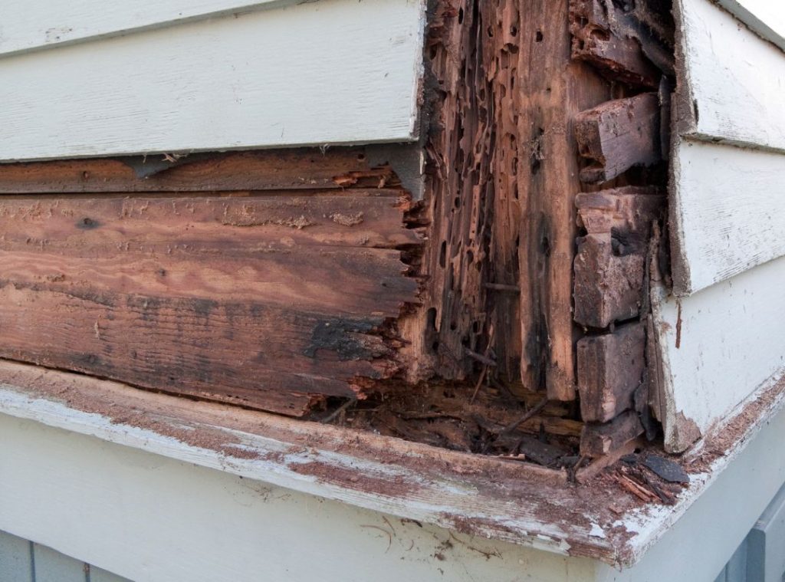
width of the wood splinter fragment located at <525, 416> in scene = 0.6 centimetres
